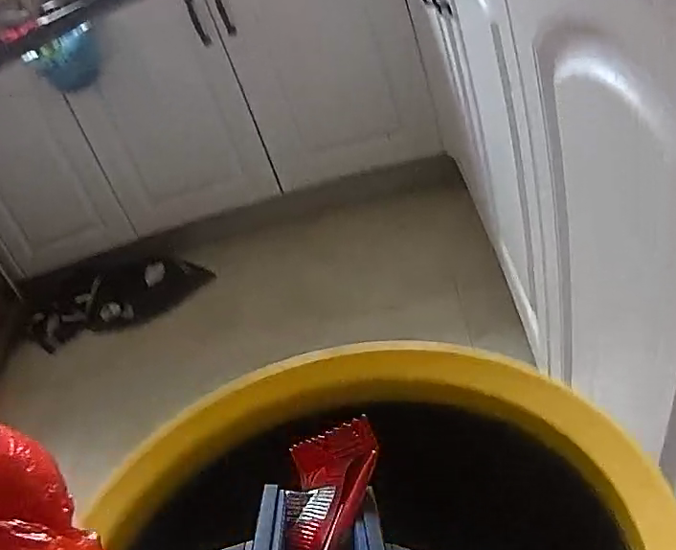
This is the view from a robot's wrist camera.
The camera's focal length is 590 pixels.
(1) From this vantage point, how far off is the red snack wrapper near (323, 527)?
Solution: 0.102 m
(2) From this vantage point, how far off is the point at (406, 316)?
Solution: 1.115 m
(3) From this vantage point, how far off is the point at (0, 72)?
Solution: 1.219 m
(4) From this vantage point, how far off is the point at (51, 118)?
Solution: 1.304 m
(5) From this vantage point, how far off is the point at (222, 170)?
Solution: 1.424 m
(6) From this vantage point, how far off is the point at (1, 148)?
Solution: 1.338 m
